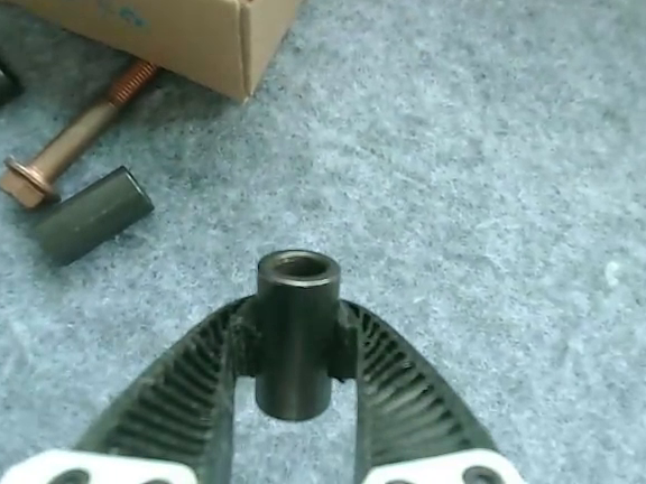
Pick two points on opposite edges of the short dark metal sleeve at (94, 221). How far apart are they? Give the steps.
Real size ≈ 1.7 cm
Opposite edges: (77, 194), (106, 240)
Apparent size = √((106 − 77)² + (240 − 194)²) = 54 px
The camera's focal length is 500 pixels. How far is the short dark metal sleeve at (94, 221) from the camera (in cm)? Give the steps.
Depth = focal length × real size ÷ apparent size = 500 × 1.7 ÷ 54 = 15.7 cm
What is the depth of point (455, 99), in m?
0.199
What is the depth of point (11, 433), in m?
0.155
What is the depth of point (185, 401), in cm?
8.8
